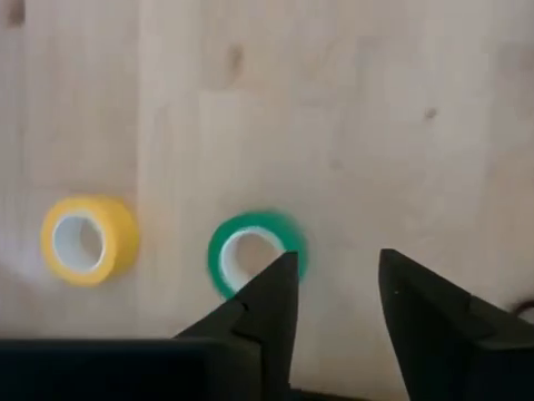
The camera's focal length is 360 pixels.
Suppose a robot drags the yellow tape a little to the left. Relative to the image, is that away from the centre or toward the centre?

away from the centre

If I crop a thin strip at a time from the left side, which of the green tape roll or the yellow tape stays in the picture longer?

the green tape roll

